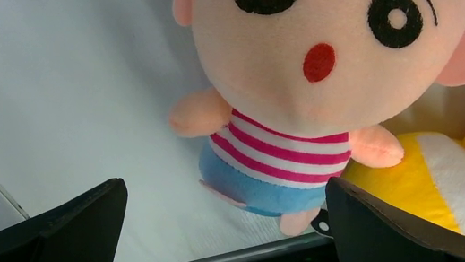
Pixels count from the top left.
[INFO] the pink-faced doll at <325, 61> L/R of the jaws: right
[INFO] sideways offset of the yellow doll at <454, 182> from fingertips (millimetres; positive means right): 121
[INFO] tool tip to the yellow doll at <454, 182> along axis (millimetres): 21
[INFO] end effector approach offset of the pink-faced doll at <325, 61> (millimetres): 23
